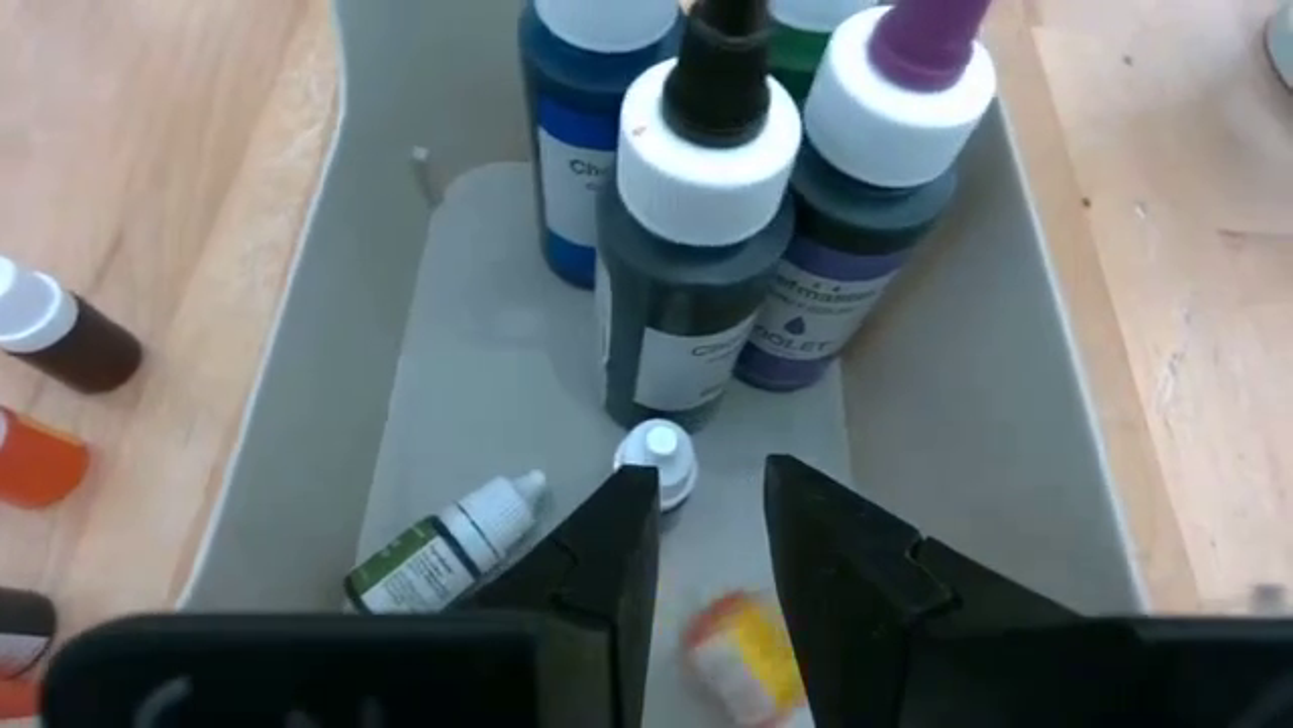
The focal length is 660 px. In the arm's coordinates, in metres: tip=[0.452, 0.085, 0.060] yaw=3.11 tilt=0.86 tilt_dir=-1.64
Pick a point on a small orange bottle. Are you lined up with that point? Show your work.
Small orange bottle: pixel (43, 453)
Going straight down, the gripper lands at: (681, 557)
Offset right in the picture: about -0.149 m
Offset up in the picture: about 0.017 m
Picture right, in the arm's axes = (cos(yaw), sin(yaw)) = (cos(3.11), sin(3.11)) = (-1.000, 0.032)
Picture up, in the arm's axes = (-sin(yaw), cos(yaw)) = (-0.032, -1.000)
Move = offset right * picture right + offset up * picture up = -0.149 * (-1.000, 0.032) + 0.017 * (-0.032, -1.000) = (0.148, -0.022) m
Goal = tip + move = (0.452, 0.085) + (0.148, -0.022) = (0.600, 0.063) m
Length of the move = sqrt(0.148^2 + (-0.022)^2) = 0.150 m
Lined up (within 0.02 m)? 0.150 >= 0.02, so no
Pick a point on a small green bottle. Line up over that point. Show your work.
Small green bottle: pixel (797, 39)
Going straight down, the gripper lands at: (681, 557)
Offset right in the picture: about 0.016 m
Offset up in the picture: about 0.079 m
Picture right, in the arm's axes = (cos(yaw), sin(yaw)) = (cos(3.11), sin(3.11)) = (-1.000, 0.032)
Picture up, in the arm's axes = (-sin(yaw), cos(yaw)) = (-0.032, -1.000)
Move = offset right * picture right + offset up * picture up = 0.016 * (-1.000, 0.032) + 0.079 * (-0.032, -1.000) = (-0.019, -0.078) m
Goal = tip + move = (0.452, 0.085) + (-0.019, -0.078) = (0.433, 0.007) m
Length of the move = sqrt((-0.019)^2 + (-0.078)^2) = 0.080 m
Lined up to begin with (within 0.02 m)? 0.080 >= 0.02, so no
